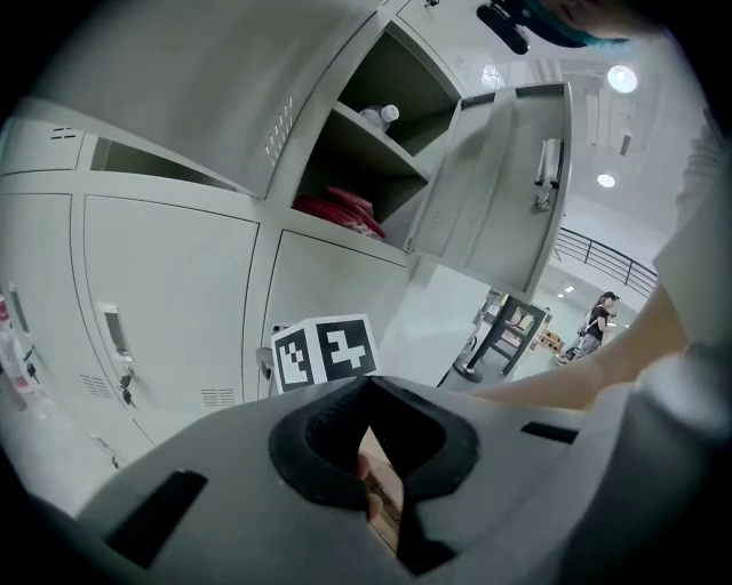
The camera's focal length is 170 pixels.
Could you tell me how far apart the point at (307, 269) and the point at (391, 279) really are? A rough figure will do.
18 centimeters.

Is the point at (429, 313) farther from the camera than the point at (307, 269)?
Yes.

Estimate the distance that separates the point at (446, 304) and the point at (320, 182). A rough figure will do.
56 centimeters.

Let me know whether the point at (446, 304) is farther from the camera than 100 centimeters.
No.

